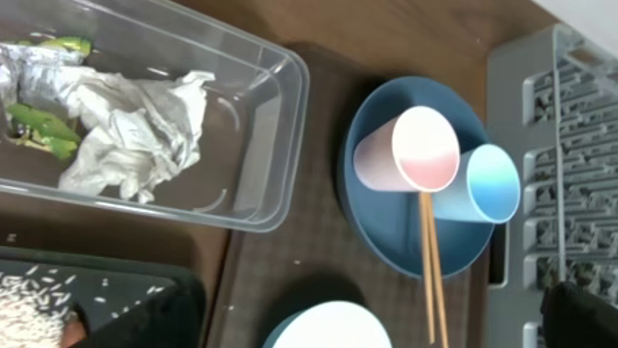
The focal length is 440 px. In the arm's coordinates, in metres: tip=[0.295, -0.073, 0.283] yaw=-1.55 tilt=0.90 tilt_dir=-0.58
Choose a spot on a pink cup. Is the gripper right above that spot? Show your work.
Pink cup: pixel (408, 155)
Where the gripper would land: (139, 272)
Offset right in the image ~ 0.192 m
Offset up in the image ~ 0.101 m
Image right, in the arm's axes = (cos(yaw), sin(yaw)) = (cos(-1.55), sin(-1.55)) = (0.021, -1.000)
Image up, in the arm's axes = (-sin(yaw), cos(yaw)) = (1.000, 0.021)
Move = offset right * image right + offset up * image up = 0.192 * (0.021, -1.000) + 0.101 * (1.000, 0.021) = (0.105, -0.190) m
Goal = tip + move = (0.295, -0.073) + (0.105, -0.190) = (0.400, -0.263) m
Distance to move = sqrt(0.105**2 + (-0.190)**2) = 0.217 m
Lined up (within 0.02 m)? 0.217 >= 0.02, so no
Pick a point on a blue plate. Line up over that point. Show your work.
Blue plate: pixel (380, 211)
Where the gripper would land: (139, 272)
Offset right in the image ~ 0.217 m
Offset up in the image ~ 0.060 m
Image right, in the arm's axes = (cos(yaw), sin(yaw)) = (cos(-1.55), sin(-1.55)) = (0.021, -1.000)
Image up, in the arm's axes = (-sin(yaw), cos(yaw)) = (1.000, 0.021)
Move = offset right * image right + offset up * image up = 0.217 * (0.021, -1.000) + 0.060 * (1.000, 0.021) = (0.065, -0.216) m
Goal = tip + move = (0.295, -0.073) + (0.065, -0.216) = (0.360, -0.289) m
Distance to move = sqrt(0.065**2 + (-0.216)**2) = 0.226 m
Lined up before the move (within 0.02 m)? 0.226 >= 0.02, so no
